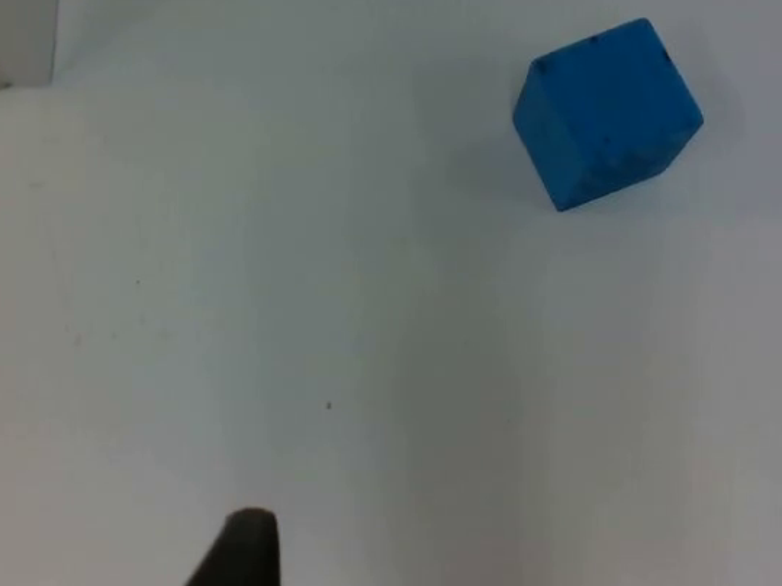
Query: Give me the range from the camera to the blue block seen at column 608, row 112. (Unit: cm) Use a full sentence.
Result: The distance between the lens and the blue block seen at column 608, row 112 is 34.0 centimeters.
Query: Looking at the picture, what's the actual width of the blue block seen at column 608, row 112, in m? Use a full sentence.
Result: The blue block seen at column 608, row 112 measures 0.068 meters across.
